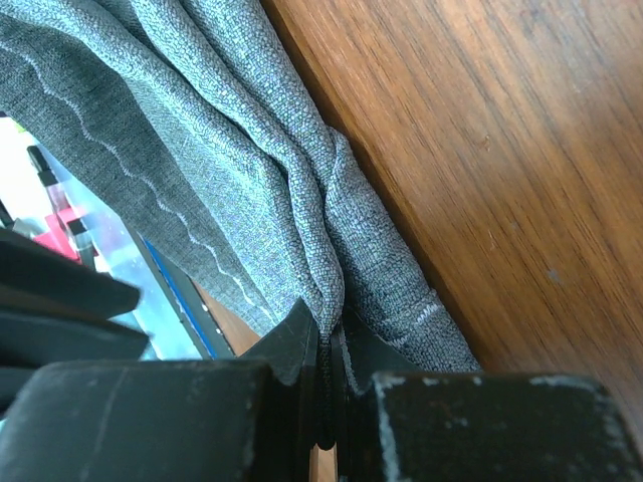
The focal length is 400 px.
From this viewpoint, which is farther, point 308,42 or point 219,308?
point 219,308

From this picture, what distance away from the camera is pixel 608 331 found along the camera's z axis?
82 mm

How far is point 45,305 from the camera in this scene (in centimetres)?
14.7

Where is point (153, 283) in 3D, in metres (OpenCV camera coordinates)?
(-0.202, 0.042, 0.450)

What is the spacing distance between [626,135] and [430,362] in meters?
0.072

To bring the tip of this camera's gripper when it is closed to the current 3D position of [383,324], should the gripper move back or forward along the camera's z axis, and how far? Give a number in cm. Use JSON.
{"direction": "back", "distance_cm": 3.4}

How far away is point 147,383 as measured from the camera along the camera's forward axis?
3.3 centimetres

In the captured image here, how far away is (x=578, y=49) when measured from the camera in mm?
64

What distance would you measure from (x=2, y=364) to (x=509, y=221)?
175 mm

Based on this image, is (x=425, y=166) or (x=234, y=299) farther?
(x=234, y=299)

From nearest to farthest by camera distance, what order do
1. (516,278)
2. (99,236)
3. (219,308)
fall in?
(516,278) < (219,308) < (99,236)

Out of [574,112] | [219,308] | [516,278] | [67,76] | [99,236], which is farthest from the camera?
[99,236]

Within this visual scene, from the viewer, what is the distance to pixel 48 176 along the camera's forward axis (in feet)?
2.481

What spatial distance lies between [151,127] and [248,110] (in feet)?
0.254

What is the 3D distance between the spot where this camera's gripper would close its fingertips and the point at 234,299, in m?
0.055

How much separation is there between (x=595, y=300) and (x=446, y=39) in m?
0.062

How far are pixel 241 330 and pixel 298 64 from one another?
0.216 meters

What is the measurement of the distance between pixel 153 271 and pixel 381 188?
370 millimetres

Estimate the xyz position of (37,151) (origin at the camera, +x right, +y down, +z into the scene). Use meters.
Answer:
(-0.562, -0.185, 0.751)

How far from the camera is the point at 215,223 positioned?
0.171m

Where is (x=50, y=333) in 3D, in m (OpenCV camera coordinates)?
(-0.105, 0.033, 0.148)

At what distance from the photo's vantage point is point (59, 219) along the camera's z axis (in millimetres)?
843

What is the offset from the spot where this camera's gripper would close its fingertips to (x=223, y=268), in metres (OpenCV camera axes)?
(-0.046, -0.008, 0.026)

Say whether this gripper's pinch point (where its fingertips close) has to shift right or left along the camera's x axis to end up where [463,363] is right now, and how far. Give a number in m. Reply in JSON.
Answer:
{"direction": "right", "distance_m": 0.039}

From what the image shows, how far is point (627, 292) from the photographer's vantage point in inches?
2.97

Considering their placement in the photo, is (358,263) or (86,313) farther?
(86,313)

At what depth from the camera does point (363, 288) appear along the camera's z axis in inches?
4.51
